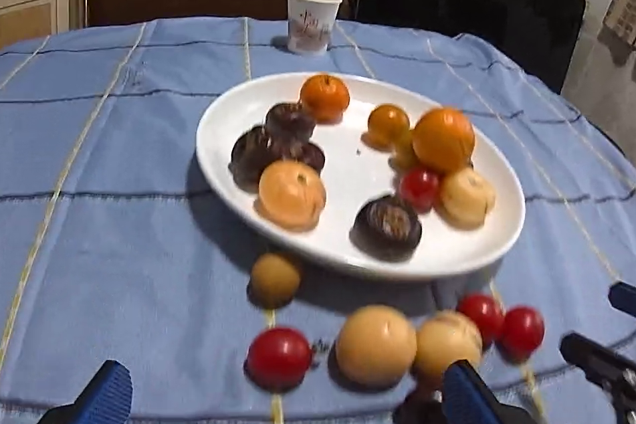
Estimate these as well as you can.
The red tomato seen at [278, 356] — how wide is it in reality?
3.0 centimetres
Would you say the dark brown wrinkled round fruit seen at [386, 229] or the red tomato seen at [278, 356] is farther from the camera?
the dark brown wrinkled round fruit
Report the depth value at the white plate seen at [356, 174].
31.5 centimetres
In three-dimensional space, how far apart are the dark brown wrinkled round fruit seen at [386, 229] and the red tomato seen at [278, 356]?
10.6 centimetres
